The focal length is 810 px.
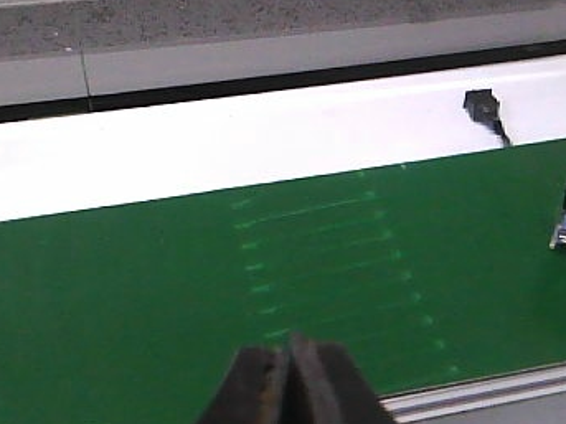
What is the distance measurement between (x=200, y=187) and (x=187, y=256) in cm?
14.8

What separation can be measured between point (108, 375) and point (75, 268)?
6.9 cm

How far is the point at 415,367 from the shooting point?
36.7cm

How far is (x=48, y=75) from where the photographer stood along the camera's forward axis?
0.593 metres

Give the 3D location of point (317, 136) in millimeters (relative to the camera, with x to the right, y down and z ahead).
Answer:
(26, -56, 600)

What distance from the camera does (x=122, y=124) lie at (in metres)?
0.606

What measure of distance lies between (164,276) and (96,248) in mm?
42

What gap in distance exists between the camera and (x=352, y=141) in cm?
59.6

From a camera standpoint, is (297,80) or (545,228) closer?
(545,228)

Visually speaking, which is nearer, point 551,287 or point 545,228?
point 551,287

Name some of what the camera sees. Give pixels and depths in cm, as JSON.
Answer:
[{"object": "small black plug", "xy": [484, 111], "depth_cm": 60.9}]

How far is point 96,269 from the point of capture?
409 mm

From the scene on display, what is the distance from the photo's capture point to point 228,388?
0.102m

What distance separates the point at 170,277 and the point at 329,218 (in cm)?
9.1

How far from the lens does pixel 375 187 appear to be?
0.452 meters

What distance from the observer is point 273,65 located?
63.2 centimetres

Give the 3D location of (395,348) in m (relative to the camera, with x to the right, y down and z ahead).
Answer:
(0.052, 0.063, 0.375)

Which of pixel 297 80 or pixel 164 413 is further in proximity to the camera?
pixel 297 80
